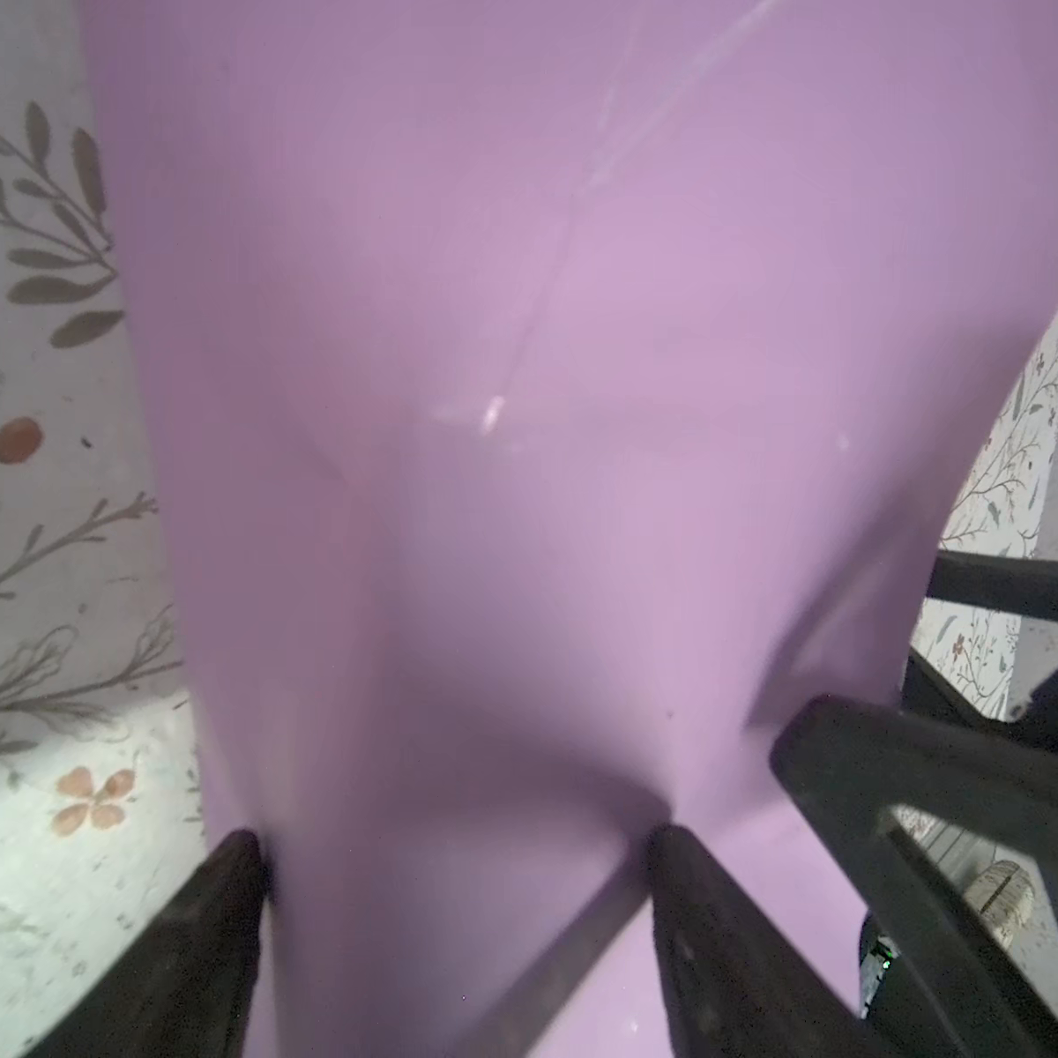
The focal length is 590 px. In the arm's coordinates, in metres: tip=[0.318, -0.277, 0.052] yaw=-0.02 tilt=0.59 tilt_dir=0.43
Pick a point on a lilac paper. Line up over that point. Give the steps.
Lilac paper: pixel (592, 292)
Going straight down, the gripper lands at: (458, 864)
Error right in the picture ~ -0.003 m
Error up in the picture ~ 0.077 m
Picture right, in the arm's axes = (cos(yaw), sin(yaw)) = (cos(-0.02), sin(-0.02)) = (1.000, -0.020)
Picture up, in the arm's axes = (-sin(yaw), cos(yaw)) = (0.020, 1.000)
Move = error right * picture right + error up * picture up = -0.003 * (1.000, -0.020) + 0.077 * (0.020, 1.000) = (-0.001, 0.077) m
New position = tip + move = (0.318, -0.277) + (-0.001, 0.077) = (0.317, -0.200) m
Distance to move = sqrt((-0.001)**2 + 0.077**2) = 0.077 m
Lined up already (within 0.02 m)? 0.077 >= 0.02, so no
